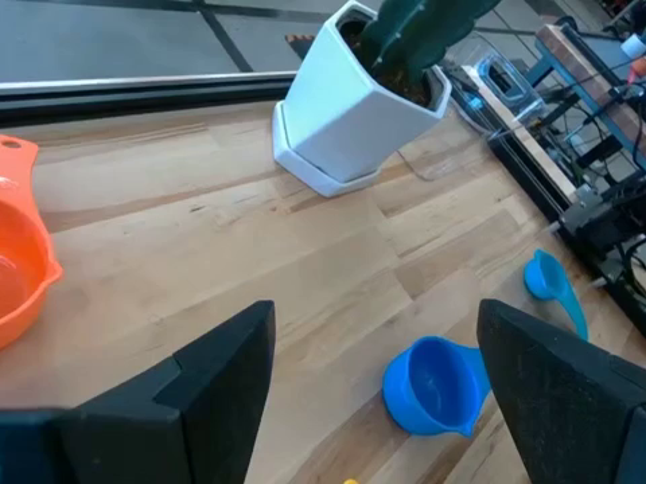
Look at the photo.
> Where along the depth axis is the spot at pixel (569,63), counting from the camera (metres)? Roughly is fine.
1.50 m.
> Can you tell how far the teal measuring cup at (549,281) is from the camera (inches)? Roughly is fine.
21 in.
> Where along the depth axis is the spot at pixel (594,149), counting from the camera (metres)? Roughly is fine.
2.52 m.
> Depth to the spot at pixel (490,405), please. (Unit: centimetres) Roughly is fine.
42 cm.
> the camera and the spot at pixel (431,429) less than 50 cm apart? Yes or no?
Yes.
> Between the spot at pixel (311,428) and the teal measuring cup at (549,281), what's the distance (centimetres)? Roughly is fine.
38 cm.
